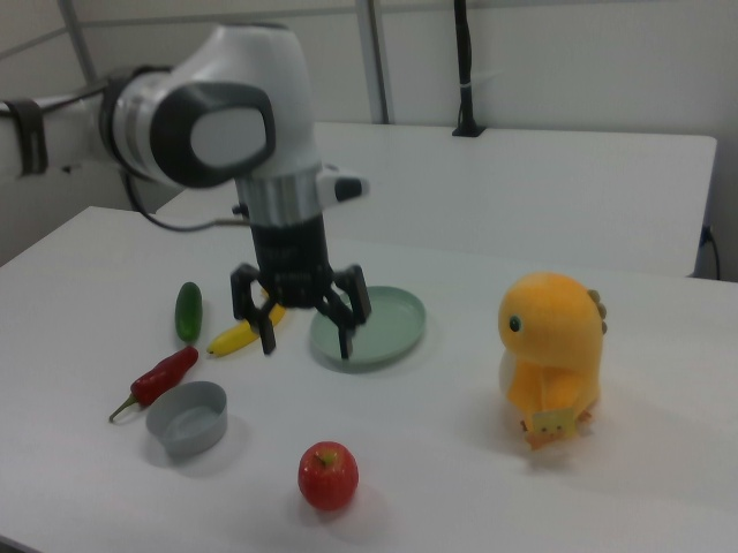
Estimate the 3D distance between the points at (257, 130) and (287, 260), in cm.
14.4
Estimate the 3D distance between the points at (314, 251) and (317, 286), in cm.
4.3
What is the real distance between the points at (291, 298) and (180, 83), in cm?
25.8
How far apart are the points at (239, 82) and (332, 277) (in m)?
0.222
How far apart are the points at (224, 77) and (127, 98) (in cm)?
8.9
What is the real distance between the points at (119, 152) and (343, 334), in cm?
28.8
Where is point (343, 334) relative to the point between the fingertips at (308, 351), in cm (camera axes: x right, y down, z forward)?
4.0, -2.2, -3.6
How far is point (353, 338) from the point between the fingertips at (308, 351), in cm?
6.0
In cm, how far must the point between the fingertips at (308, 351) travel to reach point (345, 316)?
7.1
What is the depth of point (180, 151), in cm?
57.4
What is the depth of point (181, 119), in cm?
56.8
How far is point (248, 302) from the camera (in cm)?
78.5
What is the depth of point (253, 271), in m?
0.755
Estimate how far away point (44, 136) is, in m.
0.607
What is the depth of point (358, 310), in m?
0.729
